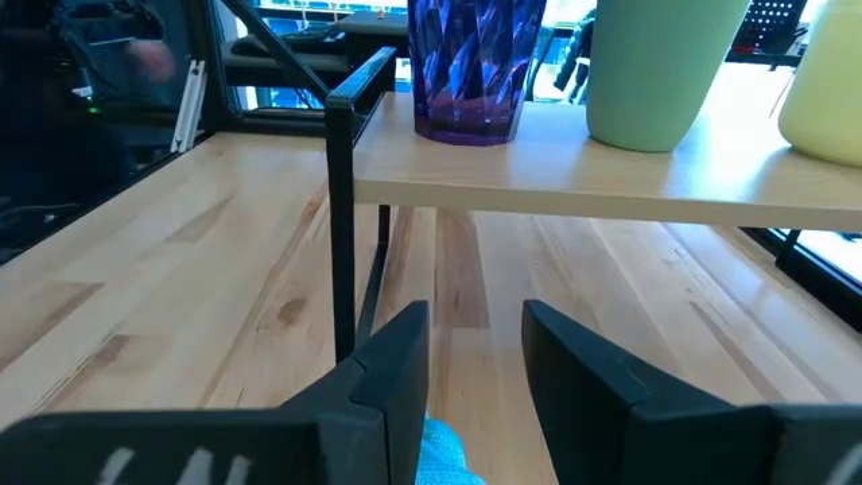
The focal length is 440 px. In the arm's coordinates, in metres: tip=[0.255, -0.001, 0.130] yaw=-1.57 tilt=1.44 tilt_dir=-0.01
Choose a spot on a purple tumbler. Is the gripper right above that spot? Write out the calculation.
Purple tumbler: at (472, 34)
Spot straight below the gripper: below the picture
Error right in the picture ≈ -0.001 m
Error up in the picture ≈ 0.150 m
Picture right, in the arm's axes = (cos(yaw), sin(yaw)) = (cos(-1.57), sin(-1.57)) = (0.001, -1.000)
Picture up, in the arm's axes = (-sin(yaw), cos(yaw)) = (1.000, 0.001)
Move = error right · picture right + error up · picture up = -0.001 · (0.001, -1.000) + 0.150 · (1.000, 0.001) = (0.150, 0.001) m
Target = tip + move = (0.255, -0.001) + (0.150, 0.001) = (0.405, 0.000) m
Length of the move = √(0.150² + 0.001²) = 0.150 m
Lined up (within 0.02 m)? 0.150 ≥ 0.02, so no
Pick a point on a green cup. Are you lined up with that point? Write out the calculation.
Green cup: at (663, 39)
Spot straight below the gripper: below the picture
Error right in the picture ≈ 0.096 m
Error up in the picture ≈ 0.153 m
Picture right, in the arm's axes = (cos(yaw), sin(yaw)) = (cos(-1.57), sin(-1.57)) = (0.001, -1.000)
Picture up, in the arm's axes = (-sin(yaw), cos(yaw)) = (1.000, 0.001)
Move = error right · picture right + error up · picture up = 0.096 · (0.001, -1.000) + 0.153 · (1.000, 0.001) = (0.153, -0.096) m
Target = tip + move = (0.255, -0.001) + (0.153, -0.096) = (0.408, -0.097) m
Length of the move = √(0.153² + (-0.096)²) = 0.181 m
Lined up (within 0.02 m)? 0.181 ≥ 0.02, so no
